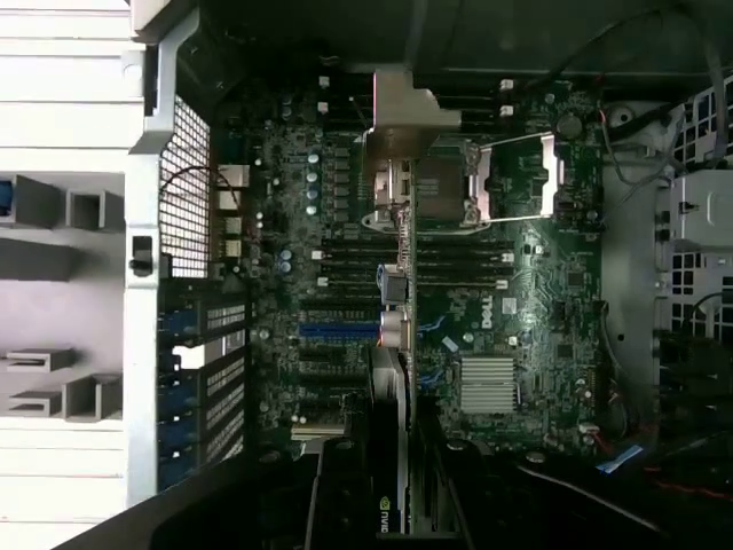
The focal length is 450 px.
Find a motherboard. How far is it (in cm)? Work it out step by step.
Location: (497, 226)
Edge pixels: (237, 264), (599, 264)
Apparent size = 599 - 237 = 362 px
True size ~ 29.2 cm
Depth = focal length * true size / apparent size = 450 * 29.2 / 362 = 36.3 cm
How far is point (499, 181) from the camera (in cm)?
36.5
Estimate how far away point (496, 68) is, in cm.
35.3
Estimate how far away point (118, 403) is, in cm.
36.5
